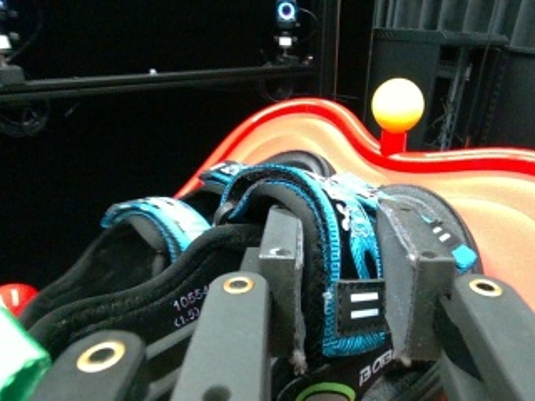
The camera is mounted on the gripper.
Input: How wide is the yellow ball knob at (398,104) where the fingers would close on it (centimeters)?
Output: approximately 3.0 cm
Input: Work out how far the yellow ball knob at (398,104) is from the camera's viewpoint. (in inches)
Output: approximately 8.9 in
